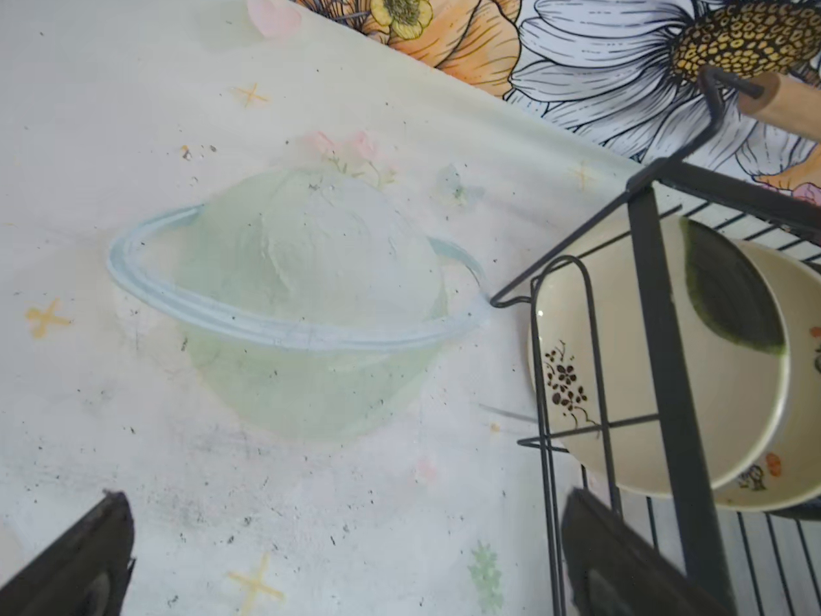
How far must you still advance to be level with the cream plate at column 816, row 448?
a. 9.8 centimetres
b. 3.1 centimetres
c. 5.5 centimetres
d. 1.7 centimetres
a
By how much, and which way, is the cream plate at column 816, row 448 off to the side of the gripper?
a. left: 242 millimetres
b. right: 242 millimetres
b
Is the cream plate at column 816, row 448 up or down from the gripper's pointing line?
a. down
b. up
a
